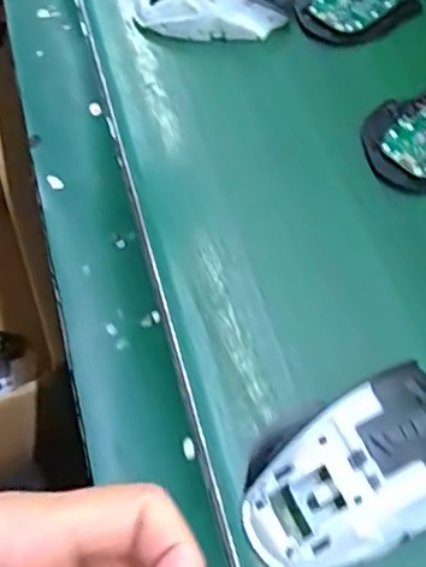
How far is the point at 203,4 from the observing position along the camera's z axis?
0.47 metres

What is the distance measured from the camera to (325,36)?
497 millimetres

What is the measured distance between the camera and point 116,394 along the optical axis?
349mm

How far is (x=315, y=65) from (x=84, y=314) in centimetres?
25.4

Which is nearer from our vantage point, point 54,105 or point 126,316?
point 126,316

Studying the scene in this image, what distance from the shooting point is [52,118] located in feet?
1.43

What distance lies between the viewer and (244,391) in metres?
0.36

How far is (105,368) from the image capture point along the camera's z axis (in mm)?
358

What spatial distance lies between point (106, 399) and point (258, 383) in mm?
76

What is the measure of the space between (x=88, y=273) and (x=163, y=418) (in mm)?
93

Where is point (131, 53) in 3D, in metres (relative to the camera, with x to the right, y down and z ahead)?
(-0.057, -0.160, 0.480)

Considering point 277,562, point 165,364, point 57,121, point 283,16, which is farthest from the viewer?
point 283,16

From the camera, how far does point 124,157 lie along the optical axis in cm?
44.0

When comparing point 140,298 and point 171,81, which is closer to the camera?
point 140,298

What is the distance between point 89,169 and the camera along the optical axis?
1.385ft

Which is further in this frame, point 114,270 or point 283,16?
point 283,16

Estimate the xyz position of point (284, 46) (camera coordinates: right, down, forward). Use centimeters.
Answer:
(5.1, -17.1, 49.2)

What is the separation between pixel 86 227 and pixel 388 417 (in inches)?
7.67

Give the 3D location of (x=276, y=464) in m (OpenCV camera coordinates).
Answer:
(0.028, 0.080, 0.321)

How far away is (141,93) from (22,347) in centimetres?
34.6

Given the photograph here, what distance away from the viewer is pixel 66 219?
1.335 feet

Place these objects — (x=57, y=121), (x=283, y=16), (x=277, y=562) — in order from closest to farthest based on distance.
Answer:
(x=277, y=562) < (x=57, y=121) < (x=283, y=16)

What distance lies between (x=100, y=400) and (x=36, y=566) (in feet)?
0.46
